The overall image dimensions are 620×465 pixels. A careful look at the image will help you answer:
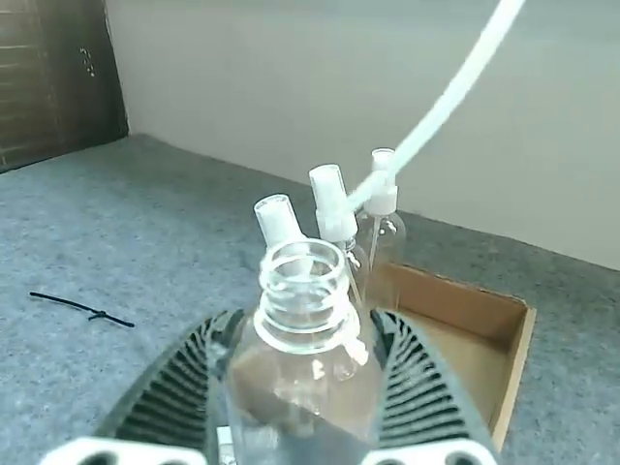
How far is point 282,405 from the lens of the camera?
10.3 centimetres

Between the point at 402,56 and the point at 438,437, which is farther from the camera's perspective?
the point at 402,56

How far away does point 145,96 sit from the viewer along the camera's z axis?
0.69 m

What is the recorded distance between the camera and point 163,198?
1.773 ft

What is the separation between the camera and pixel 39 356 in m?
0.32

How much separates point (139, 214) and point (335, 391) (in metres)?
0.46

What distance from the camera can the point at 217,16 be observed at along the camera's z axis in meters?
0.55

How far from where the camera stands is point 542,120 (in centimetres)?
40.6

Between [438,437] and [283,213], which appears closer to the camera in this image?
[438,437]

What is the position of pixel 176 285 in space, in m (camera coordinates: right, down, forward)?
(-0.130, 0.047, 0.391)

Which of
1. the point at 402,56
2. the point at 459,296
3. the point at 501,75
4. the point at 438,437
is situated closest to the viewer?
the point at 438,437

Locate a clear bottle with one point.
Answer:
[305,281]

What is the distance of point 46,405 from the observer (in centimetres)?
28.1

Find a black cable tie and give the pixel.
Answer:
(81, 308)

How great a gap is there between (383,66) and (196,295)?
0.30 meters

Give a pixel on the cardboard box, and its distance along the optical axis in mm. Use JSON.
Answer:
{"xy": [476, 328], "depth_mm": 341}

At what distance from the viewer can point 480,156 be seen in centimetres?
45.0

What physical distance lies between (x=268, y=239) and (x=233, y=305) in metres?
0.17

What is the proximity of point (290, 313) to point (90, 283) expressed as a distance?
1.159ft

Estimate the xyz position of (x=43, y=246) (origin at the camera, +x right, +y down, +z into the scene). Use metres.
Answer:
(-0.281, 0.013, 0.442)

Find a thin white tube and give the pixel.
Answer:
(454,81)
